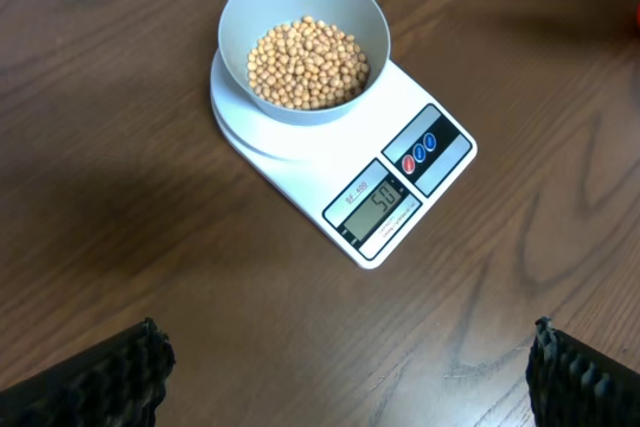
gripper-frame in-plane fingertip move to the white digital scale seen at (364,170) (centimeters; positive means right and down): (+1.0, +3.6)
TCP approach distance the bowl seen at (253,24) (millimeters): 257
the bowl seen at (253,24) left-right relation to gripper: left
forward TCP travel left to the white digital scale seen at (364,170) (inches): 9.1
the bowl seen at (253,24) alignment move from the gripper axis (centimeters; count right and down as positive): (-7.6, -7.3)
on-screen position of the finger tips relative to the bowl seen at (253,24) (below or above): below
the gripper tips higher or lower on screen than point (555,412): higher
